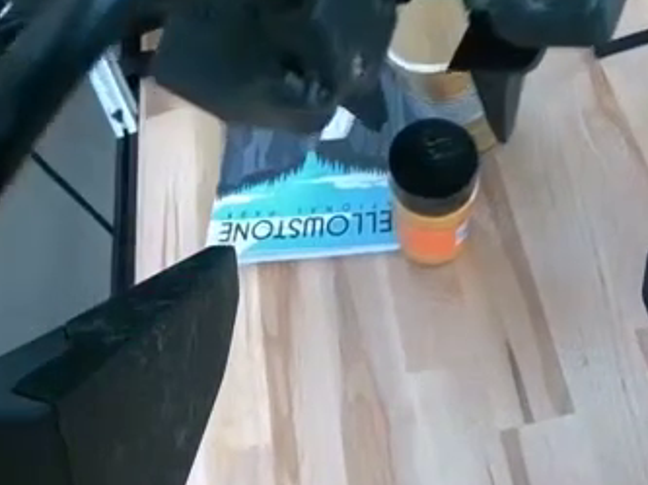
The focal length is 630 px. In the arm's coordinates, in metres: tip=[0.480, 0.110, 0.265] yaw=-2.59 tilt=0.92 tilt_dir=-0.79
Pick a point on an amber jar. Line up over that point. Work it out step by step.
Amber jar: pixel (434, 193)
Spot straight below the gripper: (555, 445)
Offset right in the image ≈ -0.036 m
Offset up in the image ≈ 0.101 m
Image right, in the arm's axes = (cos(yaw), sin(yaw)) = (cos(-2.59), sin(-2.59)) = (-0.852, -0.524)
Image up, in the arm's axes = (-sin(yaw), cos(yaw)) = (0.524, -0.852)
Move = offset right × image right + offset up × image up = -0.036 × (-0.852, -0.524) + 0.101 × (0.524, -0.852) = (0.084, -0.067) m
New position = tip + move = (0.480, 0.110) + (0.084, -0.067) = (0.564, 0.043) m
Length of the move = √(0.084² + (-0.067)²) = 0.107 m
Lined up before moving (within 0.02 m)? 0.107 ≥ 0.02, so no
